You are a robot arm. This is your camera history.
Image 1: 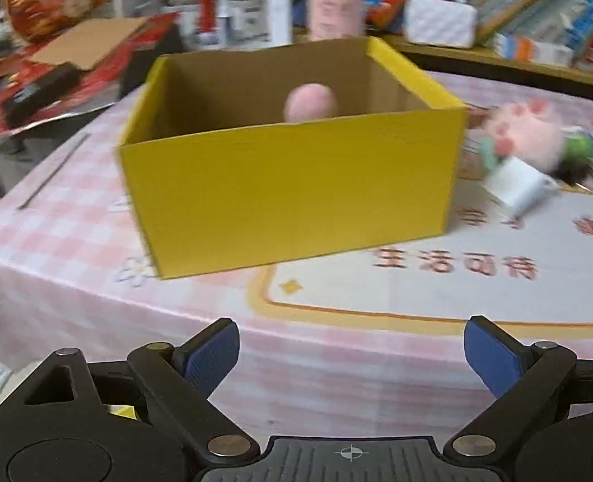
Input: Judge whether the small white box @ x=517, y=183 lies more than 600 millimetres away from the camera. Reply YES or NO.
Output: NO
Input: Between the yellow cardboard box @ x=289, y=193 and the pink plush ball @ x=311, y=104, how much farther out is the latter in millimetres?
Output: 89 millimetres
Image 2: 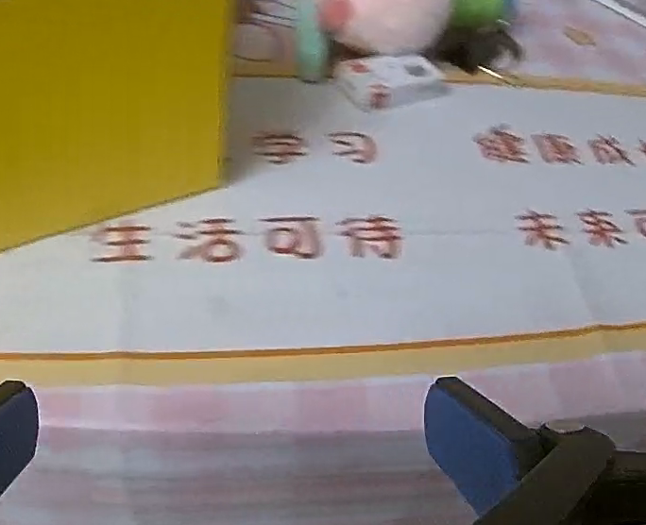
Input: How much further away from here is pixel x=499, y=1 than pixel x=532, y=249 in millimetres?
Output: 110 millimetres
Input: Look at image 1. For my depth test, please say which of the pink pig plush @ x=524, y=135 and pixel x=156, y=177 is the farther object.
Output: the pink pig plush @ x=524, y=135
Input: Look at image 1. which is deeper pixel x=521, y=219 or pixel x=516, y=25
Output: pixel x=516, y=25
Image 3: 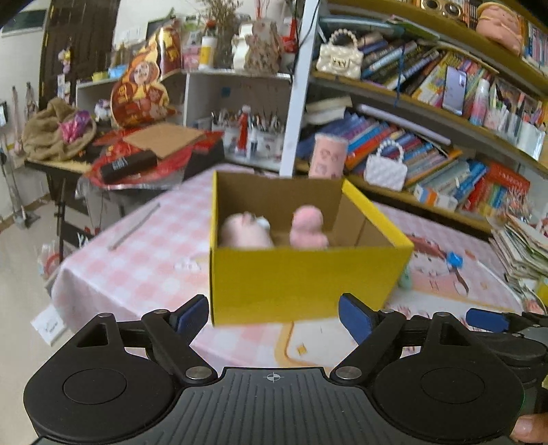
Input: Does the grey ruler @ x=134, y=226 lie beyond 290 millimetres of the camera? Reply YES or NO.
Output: YES
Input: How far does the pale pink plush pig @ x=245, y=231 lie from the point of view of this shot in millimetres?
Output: 307 millimetres
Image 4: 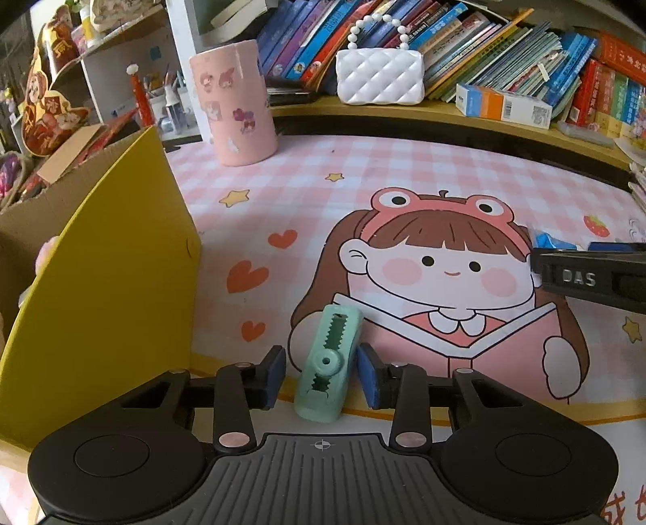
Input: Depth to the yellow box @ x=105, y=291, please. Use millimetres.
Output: 103 millimetres
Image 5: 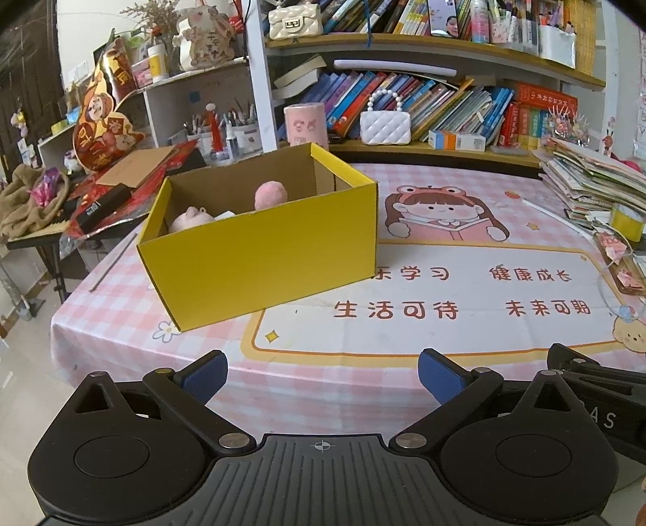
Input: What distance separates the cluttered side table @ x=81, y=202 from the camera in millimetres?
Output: 650 millimetres
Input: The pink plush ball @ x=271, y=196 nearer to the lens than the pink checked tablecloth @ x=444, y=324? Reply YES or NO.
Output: NO
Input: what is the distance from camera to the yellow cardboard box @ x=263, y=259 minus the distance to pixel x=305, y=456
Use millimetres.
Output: 235 millimetres
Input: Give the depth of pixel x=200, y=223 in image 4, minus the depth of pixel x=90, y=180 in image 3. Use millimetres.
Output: -271 millimetres
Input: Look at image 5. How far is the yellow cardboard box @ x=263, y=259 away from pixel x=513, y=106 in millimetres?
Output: 777 millimetres
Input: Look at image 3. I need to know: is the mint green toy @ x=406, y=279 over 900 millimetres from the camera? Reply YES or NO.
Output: NO
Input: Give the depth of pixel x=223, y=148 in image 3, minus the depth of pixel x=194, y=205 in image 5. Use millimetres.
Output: 446 millimetres
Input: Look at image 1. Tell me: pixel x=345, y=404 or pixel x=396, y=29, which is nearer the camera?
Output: pixel x=345, y=404
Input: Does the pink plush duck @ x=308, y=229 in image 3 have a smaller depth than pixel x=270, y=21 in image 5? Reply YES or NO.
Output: YES
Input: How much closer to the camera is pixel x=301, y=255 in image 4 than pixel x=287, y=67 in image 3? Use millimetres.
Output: 444 millimetres
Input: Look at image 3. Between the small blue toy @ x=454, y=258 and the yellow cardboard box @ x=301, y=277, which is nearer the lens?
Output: the yellow cardboard box
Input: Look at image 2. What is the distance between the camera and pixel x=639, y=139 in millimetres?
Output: 410 millimetres
